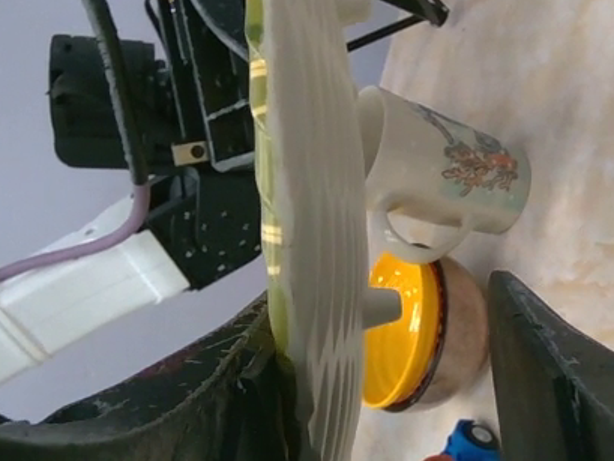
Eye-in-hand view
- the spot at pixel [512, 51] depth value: 56 cm
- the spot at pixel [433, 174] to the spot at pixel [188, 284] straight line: 18 cm
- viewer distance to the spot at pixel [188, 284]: 41 cm
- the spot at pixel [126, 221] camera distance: 40 cm
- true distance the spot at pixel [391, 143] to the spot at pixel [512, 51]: 21 cm
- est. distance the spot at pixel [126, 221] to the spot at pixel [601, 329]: 30 cm
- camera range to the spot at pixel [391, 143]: 43 cm
